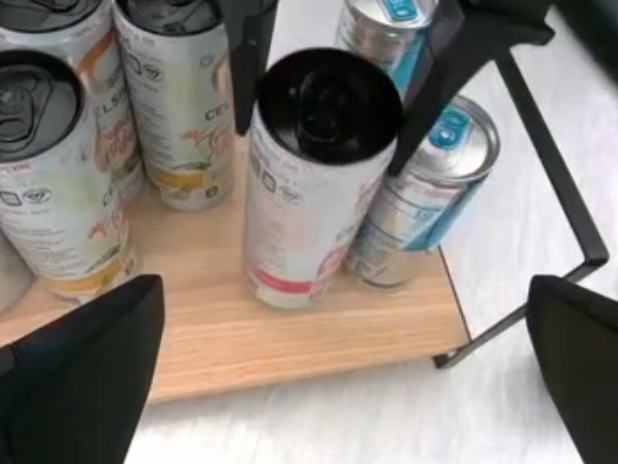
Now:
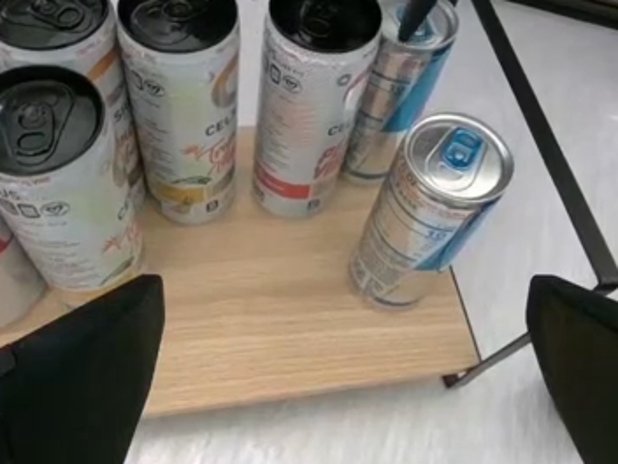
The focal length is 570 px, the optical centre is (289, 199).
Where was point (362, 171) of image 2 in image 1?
hidden
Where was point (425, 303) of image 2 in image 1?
[414, 283]
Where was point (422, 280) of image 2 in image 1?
[410, 260]
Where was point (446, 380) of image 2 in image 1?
[437, 360]
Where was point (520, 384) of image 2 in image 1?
[510, 362]
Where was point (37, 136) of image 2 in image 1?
[16, 122]
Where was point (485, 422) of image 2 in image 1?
[476, 401]
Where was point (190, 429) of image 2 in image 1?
[182, 415]
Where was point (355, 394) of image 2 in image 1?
[346, 376]
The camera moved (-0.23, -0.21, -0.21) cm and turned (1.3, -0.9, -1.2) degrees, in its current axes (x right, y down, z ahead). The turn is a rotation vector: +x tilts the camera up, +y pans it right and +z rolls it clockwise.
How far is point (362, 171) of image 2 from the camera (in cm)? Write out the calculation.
Match in image 1: hidden, so can't triangulate
Depth by eye ~ 39.4 cm
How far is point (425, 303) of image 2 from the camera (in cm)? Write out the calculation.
Match in image 1: (414, 283)
Lens distortion: small
With the camera's turn undone = (414, 283) rotated by (-1.3, 0.9, 1.2) degrees = (422, 299)
Shift in y = 299 - 303 = -4 px, too small to triangulate
Depth by eye ~ 36.4 cm
